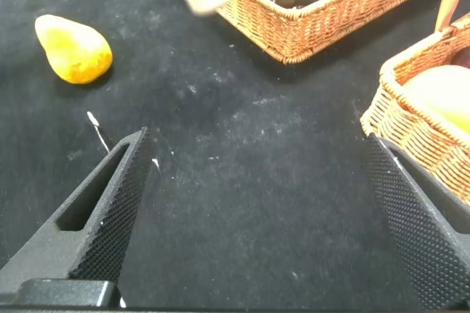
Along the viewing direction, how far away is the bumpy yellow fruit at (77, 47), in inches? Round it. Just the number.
13
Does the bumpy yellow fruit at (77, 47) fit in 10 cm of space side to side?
Yes
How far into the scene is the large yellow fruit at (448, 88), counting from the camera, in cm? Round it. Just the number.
22
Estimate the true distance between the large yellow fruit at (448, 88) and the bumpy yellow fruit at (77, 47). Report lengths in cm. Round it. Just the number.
38
